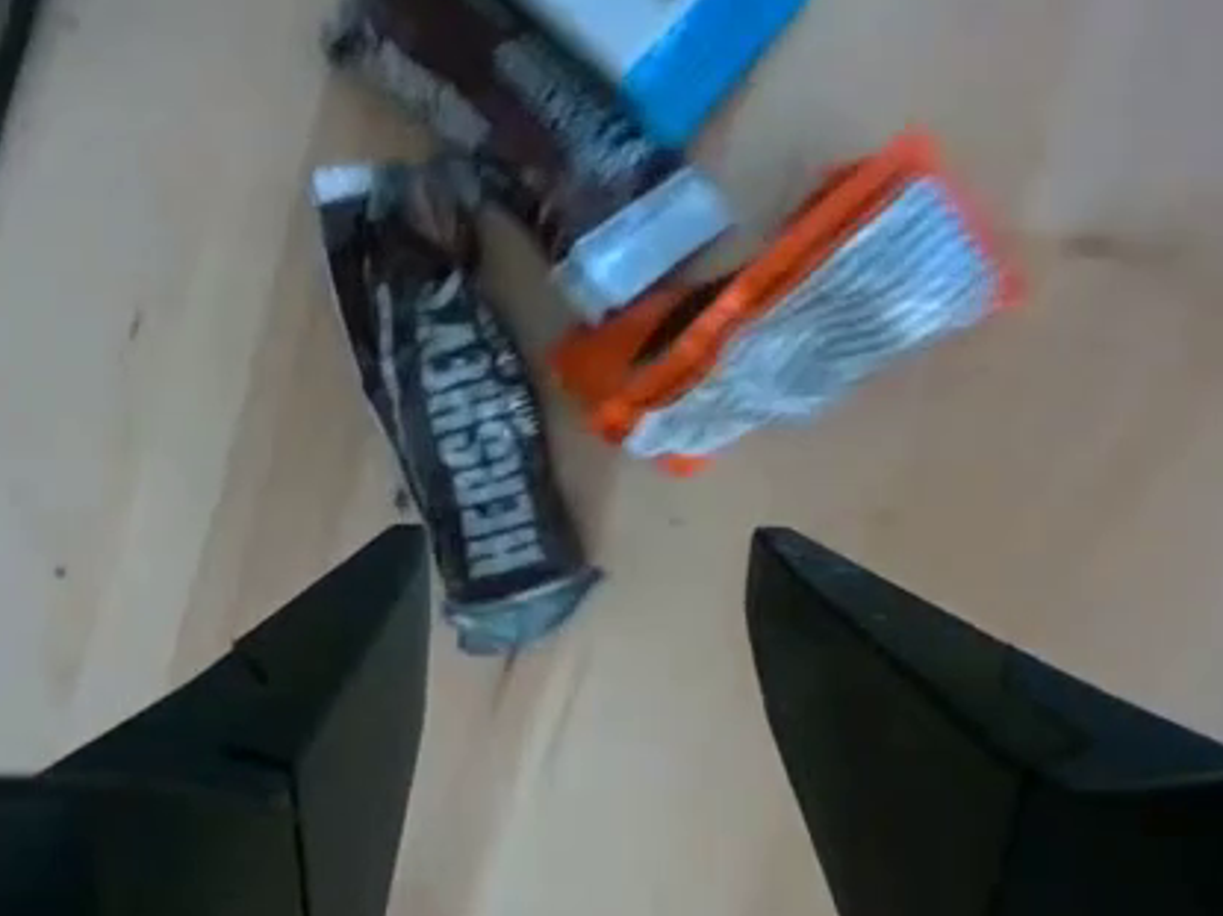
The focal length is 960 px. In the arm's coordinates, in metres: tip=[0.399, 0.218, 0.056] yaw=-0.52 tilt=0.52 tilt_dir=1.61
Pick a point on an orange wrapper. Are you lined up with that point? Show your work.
Orange wrapper: at (808, 310)
Where the gripper would land: (676, 550)
Offset right in the image ≈ 0.022 m
Offset up in the image ≈ 0.034 m
Image right, in the arm's axes = (cos(yaw), sin(yaw)) = (cos(-0.52), sin(-0.52)) = (0.868, -0.497)
Image up, in the arm's axes = (-sin(yaw), cos(yaw)) = (0.497, 0.868)
Move = offset right × image right + offset up × image up = 0.022 × (0.868, -0.497) + 0.034 × (0.497, 0.868) = (0.036, 0.019) m
Target = tip + move = (0.399, 0.218) + (0.036, 0.019) = (0.435, 0.237) m
Length of the move = √(0.036² + 0.019²) = 0.041 m
Lined up (within 0.02 m)? 0.041 ≥ 0.02, so no
